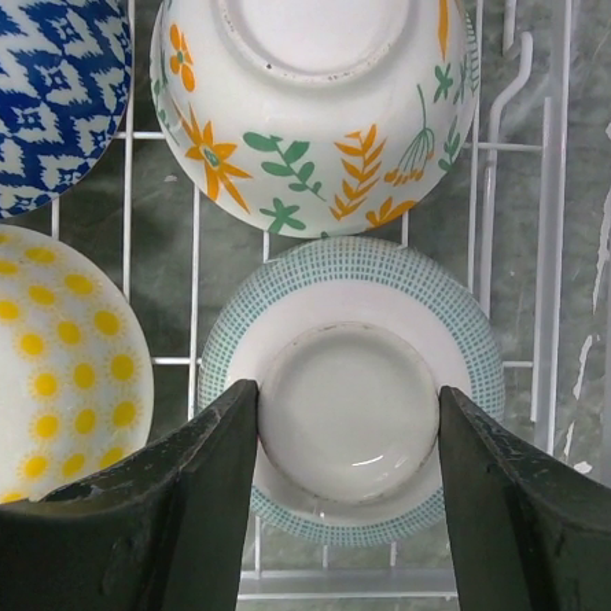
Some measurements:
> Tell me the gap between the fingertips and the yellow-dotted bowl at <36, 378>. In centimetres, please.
9.5 centimetres
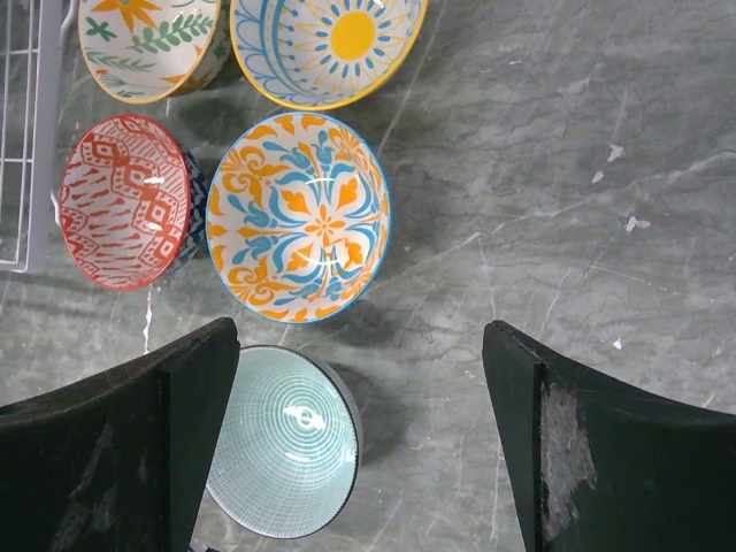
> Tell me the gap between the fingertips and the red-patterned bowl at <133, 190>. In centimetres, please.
28.1 centimetres
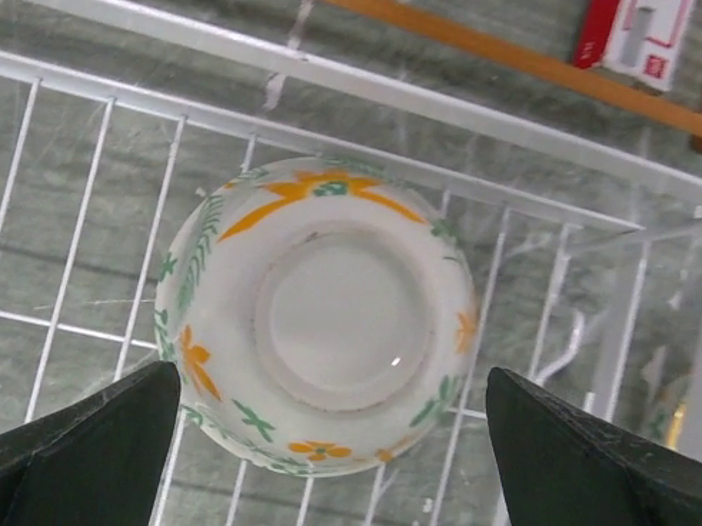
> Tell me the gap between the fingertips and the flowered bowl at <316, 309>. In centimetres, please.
2.3 centimetres
